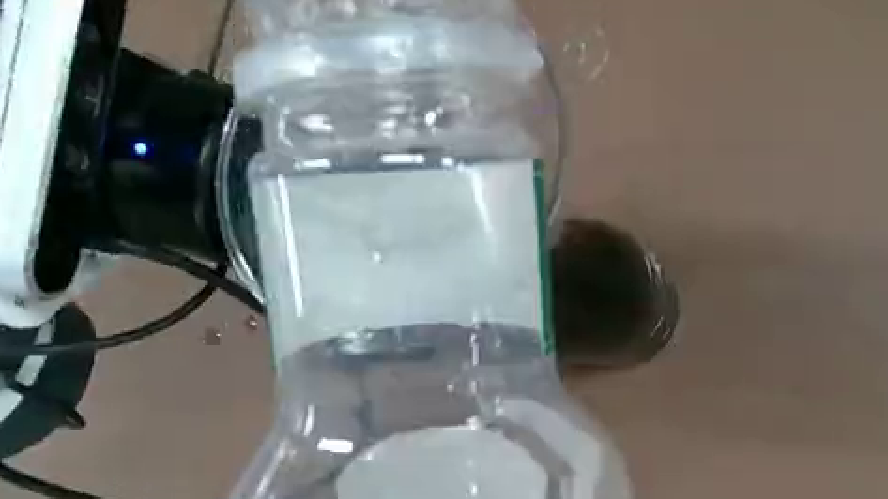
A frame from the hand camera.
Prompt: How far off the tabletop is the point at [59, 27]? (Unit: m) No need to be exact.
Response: About 0.40m.

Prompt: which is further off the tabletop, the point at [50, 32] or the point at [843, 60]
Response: The point at [50, 32].

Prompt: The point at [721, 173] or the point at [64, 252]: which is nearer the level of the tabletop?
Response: The point at [721, 173].

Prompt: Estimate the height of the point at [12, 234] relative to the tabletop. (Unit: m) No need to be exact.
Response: About 0.40m.

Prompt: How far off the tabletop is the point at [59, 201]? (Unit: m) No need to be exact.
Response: About 0.39m.

